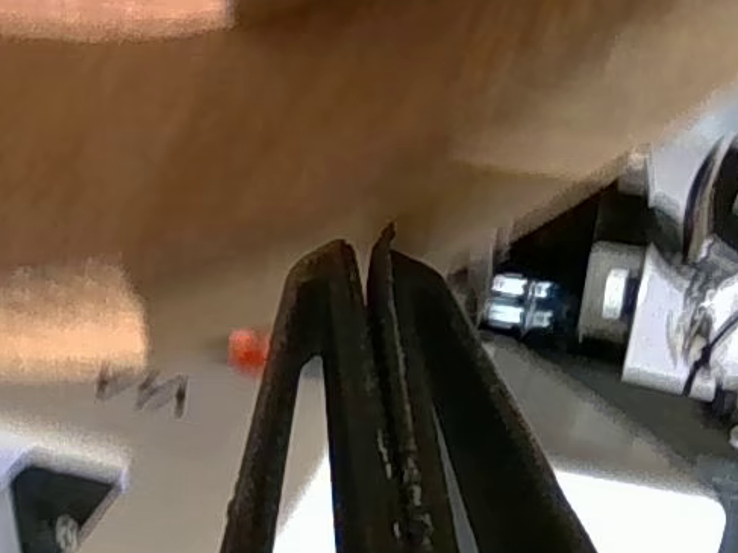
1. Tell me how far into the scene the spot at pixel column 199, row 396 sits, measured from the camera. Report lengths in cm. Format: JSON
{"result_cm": 29.4}
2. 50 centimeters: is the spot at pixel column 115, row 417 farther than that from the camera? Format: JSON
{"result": false}
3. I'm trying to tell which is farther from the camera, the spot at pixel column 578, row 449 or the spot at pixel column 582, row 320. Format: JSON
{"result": "spot at pixel column 582, row 320"}
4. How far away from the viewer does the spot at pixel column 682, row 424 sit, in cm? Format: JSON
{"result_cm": 28.8}
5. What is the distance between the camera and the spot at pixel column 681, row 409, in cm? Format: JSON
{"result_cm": 29.5}
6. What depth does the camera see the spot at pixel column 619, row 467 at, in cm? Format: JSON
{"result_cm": 26.9}
